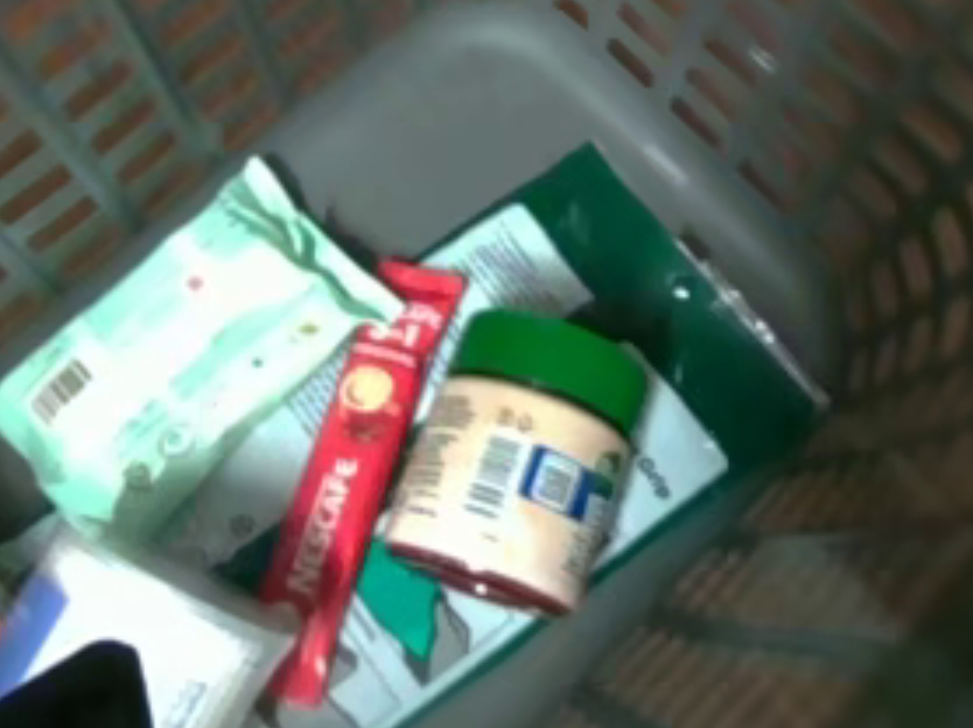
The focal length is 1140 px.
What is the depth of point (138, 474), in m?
0.384
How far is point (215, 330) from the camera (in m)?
0.399
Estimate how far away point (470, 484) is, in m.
0.345
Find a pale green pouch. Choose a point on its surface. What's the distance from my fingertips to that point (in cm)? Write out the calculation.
Where the fingertips would meet: at (554, 708), depth ≈ 9.5 cm
Pale green pouch: at (134, 397), depth ≈ 39.2 cm
Ahead = object depth − fingertip depth = 39.2 − 9.5 = 29.7 cm
Right of the fingertips ≈ -14.8 cm
Down from the fingertips ≈ -0.2 cm
Straight-line distance = √(ahead² + right² + down²) = √(29.7² + (-14.8)² + (-0.2)²) = 33.2 cm
